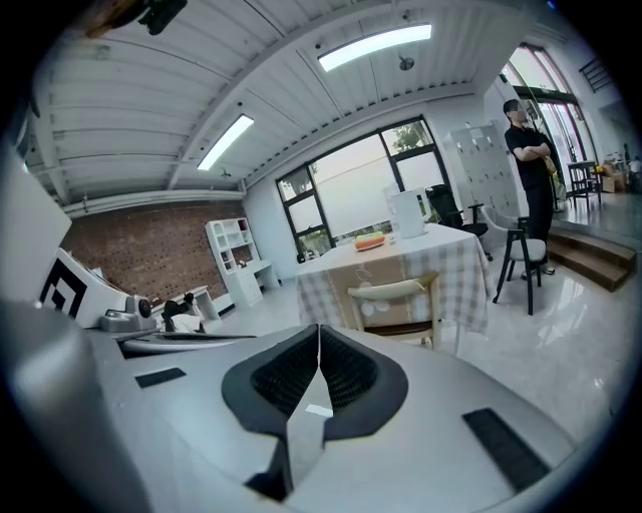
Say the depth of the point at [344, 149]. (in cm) 276.8 centimetres
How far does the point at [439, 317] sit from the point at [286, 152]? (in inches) 140.5 inches
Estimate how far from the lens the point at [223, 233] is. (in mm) 2885 millimetres
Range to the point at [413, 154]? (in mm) 2259 millimetres
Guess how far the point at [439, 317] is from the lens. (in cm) 53.9 centimetres
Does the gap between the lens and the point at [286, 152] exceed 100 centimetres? Yes
